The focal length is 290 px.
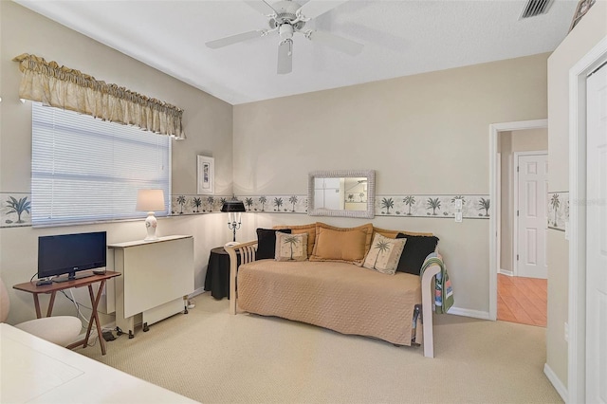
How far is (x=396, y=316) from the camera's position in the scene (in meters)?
2.55

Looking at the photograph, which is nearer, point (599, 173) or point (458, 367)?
point (599, 173)

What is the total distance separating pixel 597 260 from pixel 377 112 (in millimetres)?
2652

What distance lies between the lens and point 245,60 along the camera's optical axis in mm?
3125

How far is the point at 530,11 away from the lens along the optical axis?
2.30 meters

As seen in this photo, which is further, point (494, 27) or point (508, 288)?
point (508, 288)

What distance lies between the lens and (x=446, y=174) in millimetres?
3398

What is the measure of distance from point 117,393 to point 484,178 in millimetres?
3563

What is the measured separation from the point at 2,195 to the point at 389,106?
12.5 ft

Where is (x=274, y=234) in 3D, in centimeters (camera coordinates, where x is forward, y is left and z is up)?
(377, 37, -42)

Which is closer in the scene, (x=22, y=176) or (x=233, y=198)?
(x=22, y=176)

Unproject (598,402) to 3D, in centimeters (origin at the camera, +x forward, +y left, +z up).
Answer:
(159, -160, -109)

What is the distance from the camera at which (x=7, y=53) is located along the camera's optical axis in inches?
87.7

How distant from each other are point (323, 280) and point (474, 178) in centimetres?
203

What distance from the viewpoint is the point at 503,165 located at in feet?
16.0

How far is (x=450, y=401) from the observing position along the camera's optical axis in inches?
74.9

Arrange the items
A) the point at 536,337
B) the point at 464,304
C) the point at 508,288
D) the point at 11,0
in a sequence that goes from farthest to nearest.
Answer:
the point at 508,288 → the point at 464,304 → the point at 536,337 → the point at 11,0

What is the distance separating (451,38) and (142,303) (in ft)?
12.5

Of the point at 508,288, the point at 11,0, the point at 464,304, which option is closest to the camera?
the point at 11,0

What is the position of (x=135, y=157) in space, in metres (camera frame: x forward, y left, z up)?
(3.19, 1.83, 0.48)

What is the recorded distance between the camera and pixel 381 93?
3.70 m

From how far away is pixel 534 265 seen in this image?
4.65m

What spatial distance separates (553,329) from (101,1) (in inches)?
162
